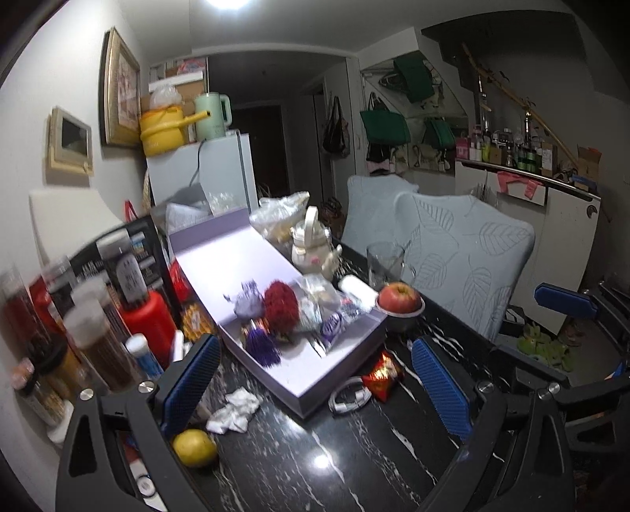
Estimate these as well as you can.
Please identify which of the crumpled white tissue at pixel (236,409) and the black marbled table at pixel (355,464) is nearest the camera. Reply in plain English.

Comparing the crumpled white tissue at pixel (236,409) with the black marbled table at pixel (355,464), the nearer to the camera is the black marbled table.

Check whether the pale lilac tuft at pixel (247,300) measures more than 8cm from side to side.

No

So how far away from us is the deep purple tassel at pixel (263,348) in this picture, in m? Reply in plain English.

The deep purple tassel at pixel (263,348) lies at roughly 0.40m from the camera.

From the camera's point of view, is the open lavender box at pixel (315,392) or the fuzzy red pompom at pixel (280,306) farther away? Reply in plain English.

From the camera's viewpoint, the farther of the fuzzy red pompom at pixel (280,306) and the open lavender box at pixel (315,392) is the fuzzy red pompom.

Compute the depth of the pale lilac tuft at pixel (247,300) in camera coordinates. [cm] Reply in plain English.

The z-distance from the camera to the pale lilac tuft at pixel (247,300) is 43cm.

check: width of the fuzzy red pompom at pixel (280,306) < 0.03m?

No

